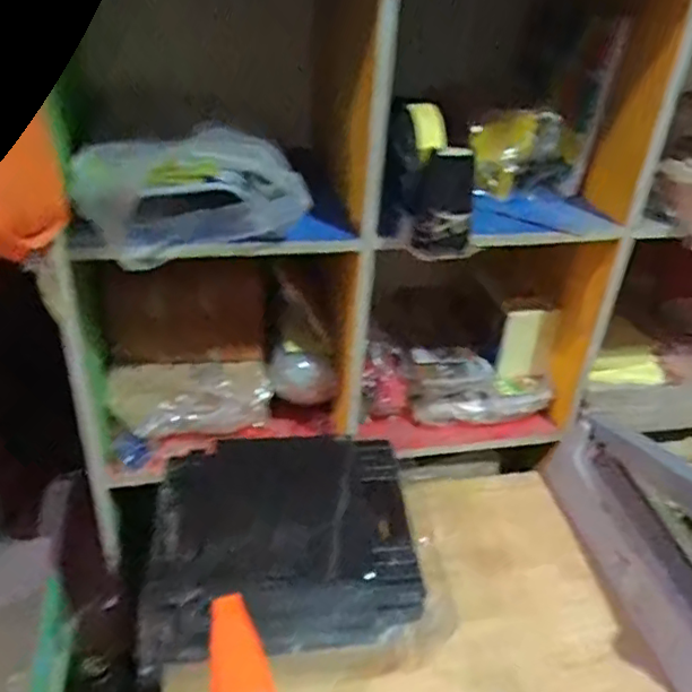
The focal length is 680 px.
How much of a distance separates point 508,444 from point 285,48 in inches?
23.33

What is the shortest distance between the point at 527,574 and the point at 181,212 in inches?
21.38

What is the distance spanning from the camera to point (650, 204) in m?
0.760

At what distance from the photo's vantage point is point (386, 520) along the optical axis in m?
0.728

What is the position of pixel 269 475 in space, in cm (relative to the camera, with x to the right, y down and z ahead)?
(-8.5, 14.4, 75.3)

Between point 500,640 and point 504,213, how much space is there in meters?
0.464

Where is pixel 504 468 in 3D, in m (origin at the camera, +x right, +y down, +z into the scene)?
(0.215, 0.166, 0.917)

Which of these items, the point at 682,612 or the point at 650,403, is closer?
the point at 682,612

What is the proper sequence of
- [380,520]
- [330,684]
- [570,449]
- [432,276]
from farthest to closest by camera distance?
[432,276], [570,449], [380,520], [330,684]

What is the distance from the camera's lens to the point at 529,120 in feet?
2.494

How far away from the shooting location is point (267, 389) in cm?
83.9

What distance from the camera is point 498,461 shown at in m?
0.912

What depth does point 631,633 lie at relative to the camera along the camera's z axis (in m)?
0.706

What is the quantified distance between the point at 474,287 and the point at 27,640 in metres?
0.703

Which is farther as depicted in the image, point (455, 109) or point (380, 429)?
point (455, 109)

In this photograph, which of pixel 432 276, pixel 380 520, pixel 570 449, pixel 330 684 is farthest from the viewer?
pixel 432 276

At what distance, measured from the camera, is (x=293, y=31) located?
33.26 inches

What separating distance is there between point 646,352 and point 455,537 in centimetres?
39.0

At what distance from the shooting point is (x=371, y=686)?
0.628 meters

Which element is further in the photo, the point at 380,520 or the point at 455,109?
the point at 455,109

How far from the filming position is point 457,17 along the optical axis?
3.289 ft

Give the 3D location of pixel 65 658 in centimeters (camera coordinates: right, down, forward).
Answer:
(-32.3, 36.0, 78.1)

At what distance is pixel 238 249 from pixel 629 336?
0.585 metres
